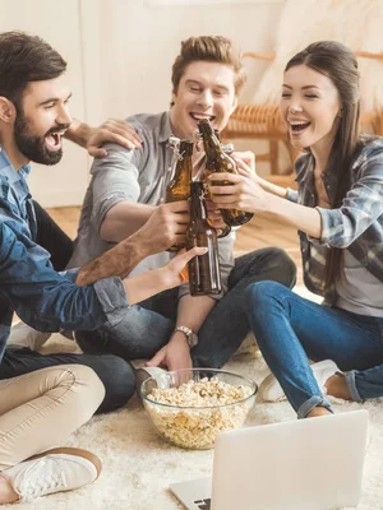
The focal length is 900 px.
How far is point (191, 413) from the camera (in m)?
1.817
